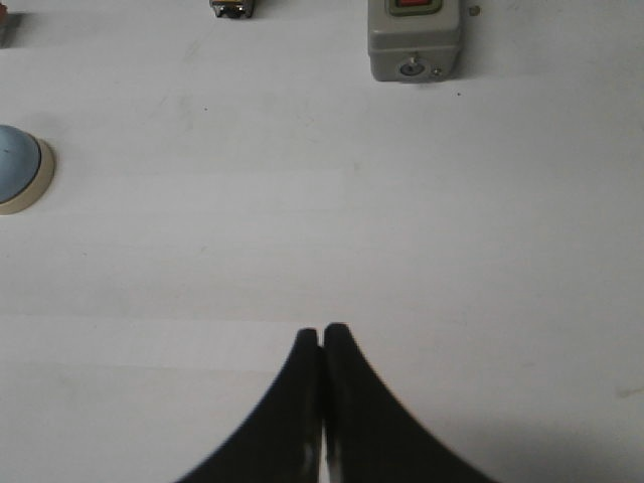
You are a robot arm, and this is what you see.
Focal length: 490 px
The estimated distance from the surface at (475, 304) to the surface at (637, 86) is nineteen centimetres.
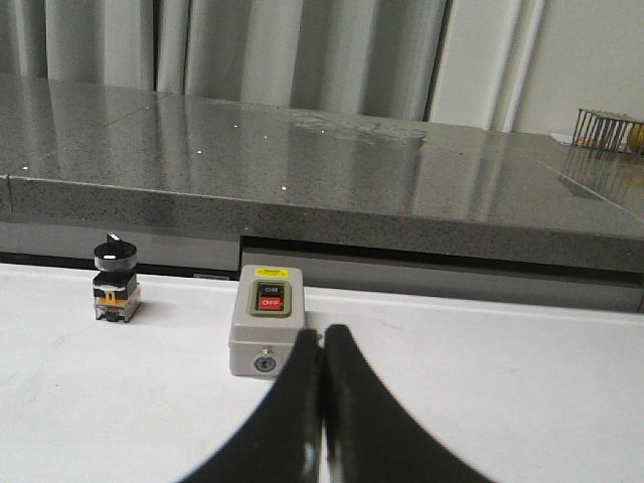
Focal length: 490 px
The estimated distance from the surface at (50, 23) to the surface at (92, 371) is eighty-nine centimetres.
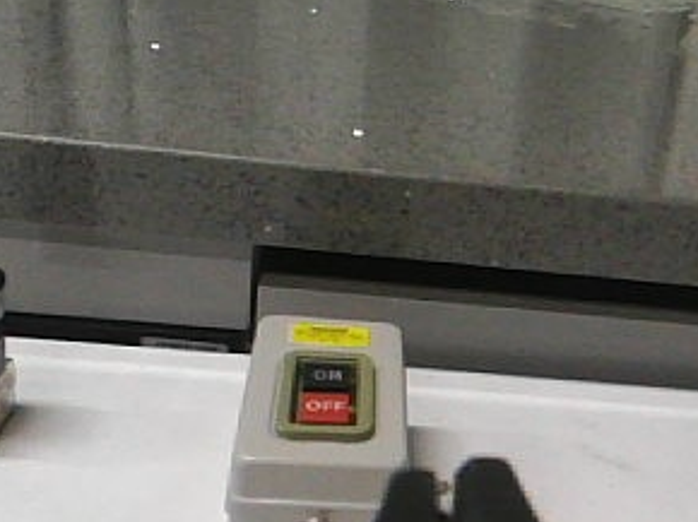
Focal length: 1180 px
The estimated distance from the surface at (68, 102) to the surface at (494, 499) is forty-eight centimetres.
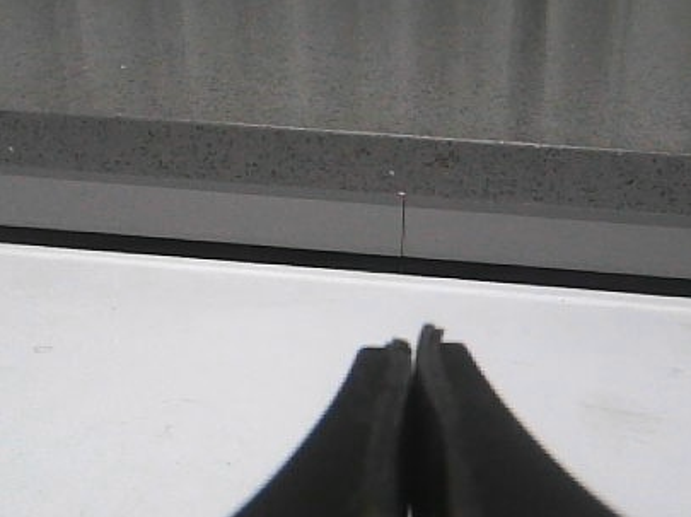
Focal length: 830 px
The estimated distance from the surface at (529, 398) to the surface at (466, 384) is thirty-four centimetres.
